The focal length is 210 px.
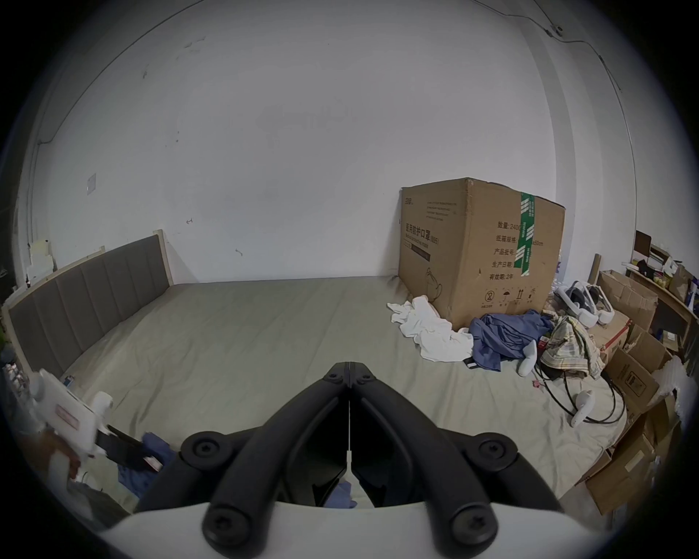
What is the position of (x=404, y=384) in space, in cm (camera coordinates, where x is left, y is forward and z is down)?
(-13.2, 44.6, 24.8)

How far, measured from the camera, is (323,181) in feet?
3.246

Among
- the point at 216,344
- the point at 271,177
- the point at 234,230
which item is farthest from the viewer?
the point at 234,230

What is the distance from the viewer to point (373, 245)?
1.131 metres

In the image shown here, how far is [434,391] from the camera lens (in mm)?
413

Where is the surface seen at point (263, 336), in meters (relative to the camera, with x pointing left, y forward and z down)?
(0.279, 0.621, 0.183)

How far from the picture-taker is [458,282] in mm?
561

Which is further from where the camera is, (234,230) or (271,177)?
(234,230)

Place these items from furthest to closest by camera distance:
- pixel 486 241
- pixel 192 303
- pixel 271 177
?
pixel 271 177 → pixel 192 303 → pixel 486 241

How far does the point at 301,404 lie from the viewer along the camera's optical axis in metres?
0.069

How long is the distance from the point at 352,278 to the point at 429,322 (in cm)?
59.4

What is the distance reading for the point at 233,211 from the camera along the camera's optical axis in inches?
39.53

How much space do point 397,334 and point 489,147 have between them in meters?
1.285

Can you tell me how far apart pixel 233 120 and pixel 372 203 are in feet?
3.082

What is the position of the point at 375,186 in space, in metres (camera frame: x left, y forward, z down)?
(-0.138, 1.015, -0.494)

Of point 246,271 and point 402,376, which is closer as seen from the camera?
point 402,376

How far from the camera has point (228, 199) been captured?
0.976 meters

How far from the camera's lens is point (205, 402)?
35.4 cm

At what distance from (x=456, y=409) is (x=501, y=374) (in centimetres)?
19.4

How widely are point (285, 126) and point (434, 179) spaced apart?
0.863 m

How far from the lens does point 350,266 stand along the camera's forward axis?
1164 millimetres

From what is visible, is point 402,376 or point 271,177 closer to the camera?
point 402,376

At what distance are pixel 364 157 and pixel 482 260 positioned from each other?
0.782m
